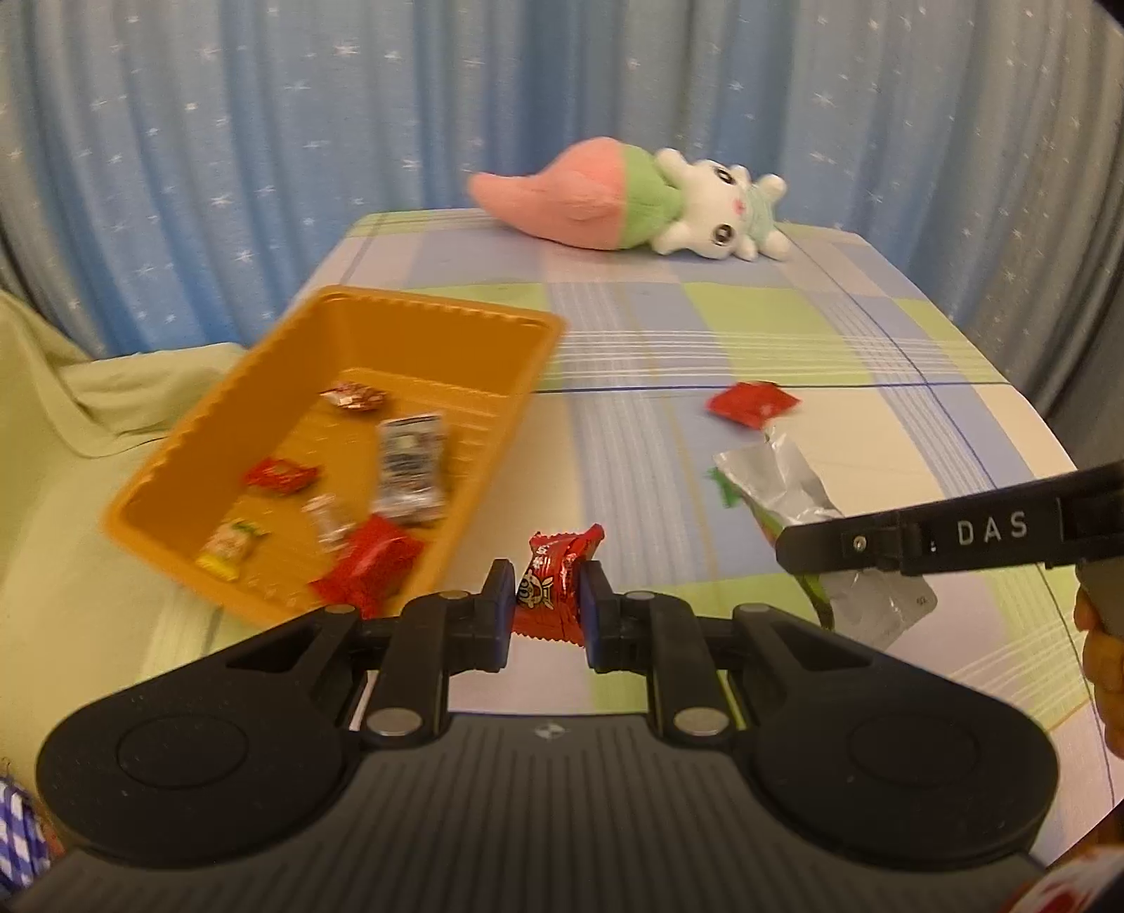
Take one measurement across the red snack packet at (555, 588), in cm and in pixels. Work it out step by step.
Physical span ≈ 3.3 cm
Edge pixels: (546, 639), (566, 533)
Apparent span = √((566 - 546)² + (639 - 533)²) = 108 px
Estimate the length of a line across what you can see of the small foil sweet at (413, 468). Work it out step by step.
Physical span ≈ 3.9 cm
Edge pixels: (380, 468), (440, 468)
Apparent span = 440 - 380 = 60 px
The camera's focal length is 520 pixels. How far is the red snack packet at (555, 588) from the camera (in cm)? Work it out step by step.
Distance = focal length × physical span / apparent span = 520 × 3.3 / 108 = 15.9 cm
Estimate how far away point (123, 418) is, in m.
0.802
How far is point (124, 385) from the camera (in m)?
0.766
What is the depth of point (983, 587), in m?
0.268
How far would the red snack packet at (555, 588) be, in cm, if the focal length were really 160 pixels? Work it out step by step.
Distance = focal length × physical span / apparent span = 160 × 3.3 / 108 = 4.9 cm
